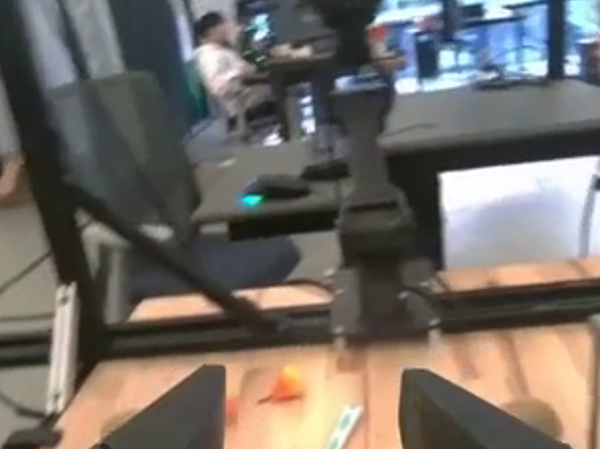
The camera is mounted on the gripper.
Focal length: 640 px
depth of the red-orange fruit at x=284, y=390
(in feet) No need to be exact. 2
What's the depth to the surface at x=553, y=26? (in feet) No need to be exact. 5
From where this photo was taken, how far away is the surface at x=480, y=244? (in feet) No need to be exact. 11
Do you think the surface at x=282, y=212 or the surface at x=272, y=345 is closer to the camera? surface at x=272, y=345
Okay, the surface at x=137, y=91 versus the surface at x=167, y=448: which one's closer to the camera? surface at x=167, y=448
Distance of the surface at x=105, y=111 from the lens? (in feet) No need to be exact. 6
